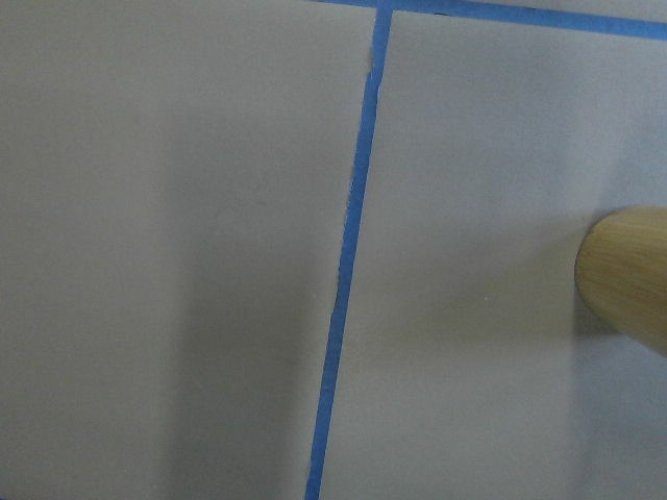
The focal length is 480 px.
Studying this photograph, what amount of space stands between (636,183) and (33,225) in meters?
0.405

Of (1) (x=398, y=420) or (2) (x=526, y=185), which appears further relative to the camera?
(1) (x=398, y=420)

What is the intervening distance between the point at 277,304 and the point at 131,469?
0.167 metres

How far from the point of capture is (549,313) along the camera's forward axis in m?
0.313

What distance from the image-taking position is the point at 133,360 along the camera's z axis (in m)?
0.345

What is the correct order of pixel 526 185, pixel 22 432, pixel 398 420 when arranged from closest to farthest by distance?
pixel 526 185
pixel 398 420
pixel 22 432

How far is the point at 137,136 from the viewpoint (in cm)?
32.8

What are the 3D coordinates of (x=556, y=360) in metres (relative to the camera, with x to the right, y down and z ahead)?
(0.145, 0.074, 0.315)

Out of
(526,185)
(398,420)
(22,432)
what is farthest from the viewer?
(22,432)

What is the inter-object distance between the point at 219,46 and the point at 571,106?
22.8 centimetres

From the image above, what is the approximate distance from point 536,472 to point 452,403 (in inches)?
2.86

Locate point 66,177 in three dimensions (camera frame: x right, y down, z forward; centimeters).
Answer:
(-18.8, -5.0, 33.6)

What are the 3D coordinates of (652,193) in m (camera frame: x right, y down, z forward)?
(0.198, -0.034, 0.299)

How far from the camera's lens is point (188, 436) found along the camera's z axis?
346mm

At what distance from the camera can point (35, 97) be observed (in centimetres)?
33.3

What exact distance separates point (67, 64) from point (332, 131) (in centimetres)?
18.9

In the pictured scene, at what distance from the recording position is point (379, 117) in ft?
1.022

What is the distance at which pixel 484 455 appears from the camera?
0.326 metres

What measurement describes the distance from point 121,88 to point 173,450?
0.845 feet

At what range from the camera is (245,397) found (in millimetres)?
339

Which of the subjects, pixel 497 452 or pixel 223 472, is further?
pixel 223 472

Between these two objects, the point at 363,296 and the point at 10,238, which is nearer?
the point at 363,296

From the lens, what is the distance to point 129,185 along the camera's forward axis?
0.332 metres
